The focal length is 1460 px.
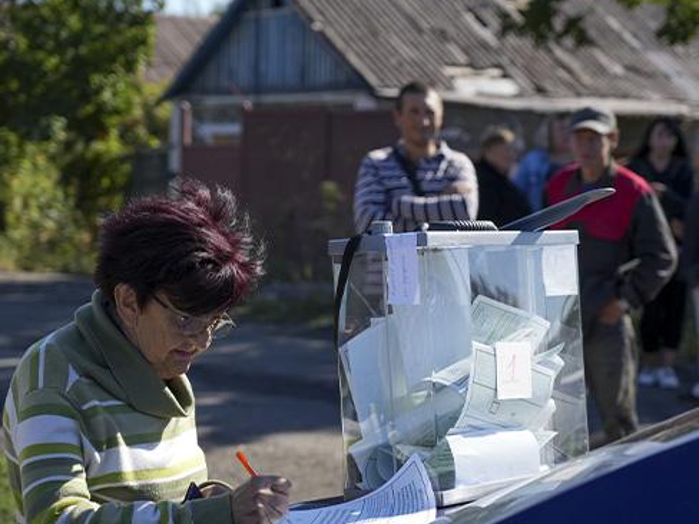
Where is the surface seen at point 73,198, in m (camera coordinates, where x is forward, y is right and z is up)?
(24.09, -4.54, 1.05)

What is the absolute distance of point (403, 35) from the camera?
23.4 meters

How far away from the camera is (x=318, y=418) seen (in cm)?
919

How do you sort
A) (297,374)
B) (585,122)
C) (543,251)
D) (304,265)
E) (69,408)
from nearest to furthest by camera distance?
(69,408), (543,251), (585,122), (297,374), (304,265)

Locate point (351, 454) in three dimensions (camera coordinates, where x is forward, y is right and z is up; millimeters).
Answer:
(3394, 5, -448)

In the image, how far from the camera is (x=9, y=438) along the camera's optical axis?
3.02m

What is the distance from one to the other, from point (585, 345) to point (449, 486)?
3.88 m

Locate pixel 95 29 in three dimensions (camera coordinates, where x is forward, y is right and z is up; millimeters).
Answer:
(22713, -3948, 3614)

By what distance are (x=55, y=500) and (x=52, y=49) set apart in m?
20.5

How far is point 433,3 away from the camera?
24.9 m

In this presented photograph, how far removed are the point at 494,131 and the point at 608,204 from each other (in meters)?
2.53

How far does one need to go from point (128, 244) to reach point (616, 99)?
21.5 meters

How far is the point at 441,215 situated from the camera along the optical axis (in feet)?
21.4

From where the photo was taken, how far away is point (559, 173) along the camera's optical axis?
731 centimetres

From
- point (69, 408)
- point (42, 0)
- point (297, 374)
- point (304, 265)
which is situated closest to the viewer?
point (69, 408)

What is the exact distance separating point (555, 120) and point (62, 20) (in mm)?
13458

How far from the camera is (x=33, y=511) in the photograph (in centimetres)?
283

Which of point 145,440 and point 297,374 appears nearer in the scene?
point 145,440

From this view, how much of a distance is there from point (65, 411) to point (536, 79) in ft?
69.7

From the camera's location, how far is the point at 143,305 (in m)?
2.97

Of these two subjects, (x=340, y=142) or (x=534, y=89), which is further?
(x=534, y=89)

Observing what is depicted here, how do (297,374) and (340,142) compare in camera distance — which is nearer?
(297,374)

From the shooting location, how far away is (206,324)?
3013mm
